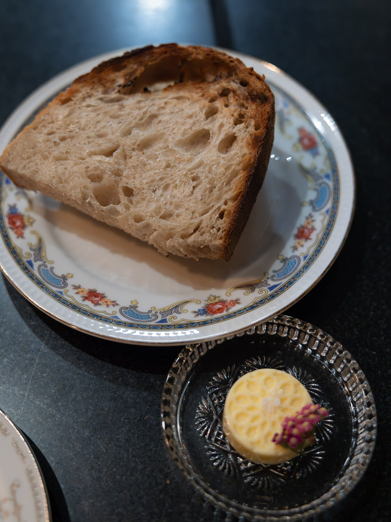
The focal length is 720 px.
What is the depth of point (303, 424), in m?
0.289
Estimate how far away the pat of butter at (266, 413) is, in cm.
29.9
